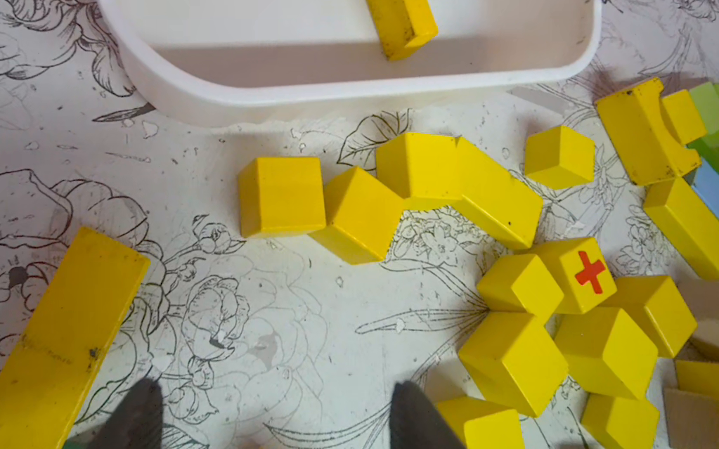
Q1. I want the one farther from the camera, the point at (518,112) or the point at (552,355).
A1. The point at (518,112).

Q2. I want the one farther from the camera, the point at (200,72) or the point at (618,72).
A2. The point at (618,72).

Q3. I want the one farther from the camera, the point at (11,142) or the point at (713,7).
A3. The point at (713,7).

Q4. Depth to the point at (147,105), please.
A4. 20.0cm.

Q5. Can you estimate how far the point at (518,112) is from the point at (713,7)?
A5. 26.6cm.

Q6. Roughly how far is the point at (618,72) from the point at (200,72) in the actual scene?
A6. 30.3cm.

